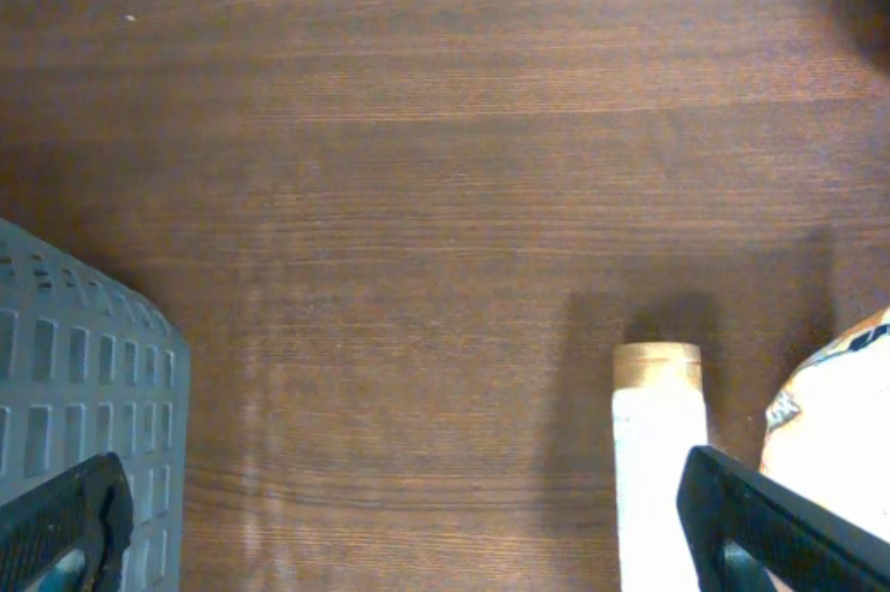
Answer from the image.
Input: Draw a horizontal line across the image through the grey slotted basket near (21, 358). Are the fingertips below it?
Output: Yes.
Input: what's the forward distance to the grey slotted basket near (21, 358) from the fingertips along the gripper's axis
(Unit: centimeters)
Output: Approx. 11.1 centimeters.
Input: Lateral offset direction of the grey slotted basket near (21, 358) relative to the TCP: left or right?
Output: Left.
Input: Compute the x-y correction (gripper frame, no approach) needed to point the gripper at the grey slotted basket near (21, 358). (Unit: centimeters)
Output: 15.1 centimeters to the left and 5.0 centimeters down.
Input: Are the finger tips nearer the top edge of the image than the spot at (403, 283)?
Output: No.
